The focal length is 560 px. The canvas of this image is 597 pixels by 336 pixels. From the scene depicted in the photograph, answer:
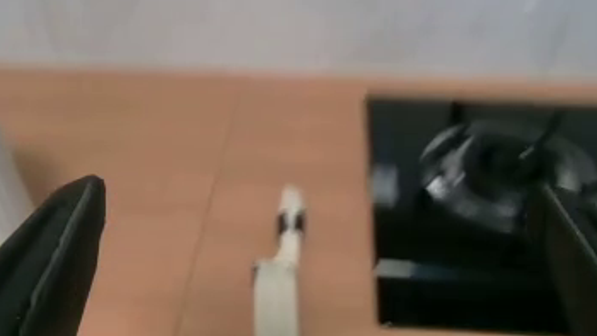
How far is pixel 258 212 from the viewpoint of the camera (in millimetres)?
652

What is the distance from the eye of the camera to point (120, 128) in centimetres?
77.2

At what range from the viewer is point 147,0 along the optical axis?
2.815 feet

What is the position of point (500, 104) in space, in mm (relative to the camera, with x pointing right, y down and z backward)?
(289, -89, -820)

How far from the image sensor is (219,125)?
78.5cm

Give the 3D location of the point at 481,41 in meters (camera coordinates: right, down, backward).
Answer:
(0.276, -0.189, -0.871)

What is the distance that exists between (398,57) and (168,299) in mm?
540

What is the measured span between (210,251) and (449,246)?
0.859 ft

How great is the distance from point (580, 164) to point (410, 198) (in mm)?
226

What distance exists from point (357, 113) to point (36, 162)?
440mm

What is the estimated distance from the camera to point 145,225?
630 mm

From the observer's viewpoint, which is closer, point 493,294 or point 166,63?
point 493,294

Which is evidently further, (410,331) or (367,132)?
(367,132)

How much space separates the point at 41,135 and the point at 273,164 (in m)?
0.33

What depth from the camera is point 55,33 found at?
90.4cm

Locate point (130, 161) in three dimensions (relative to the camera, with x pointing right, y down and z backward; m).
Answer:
(-0.218, -0.008, -0.720)

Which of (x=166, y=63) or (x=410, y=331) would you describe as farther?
(x=166, y=63)

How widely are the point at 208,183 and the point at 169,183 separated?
0.05 meters

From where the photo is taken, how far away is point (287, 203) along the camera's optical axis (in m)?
0.64

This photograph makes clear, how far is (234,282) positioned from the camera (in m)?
0.57

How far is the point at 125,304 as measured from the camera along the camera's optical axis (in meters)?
0.55
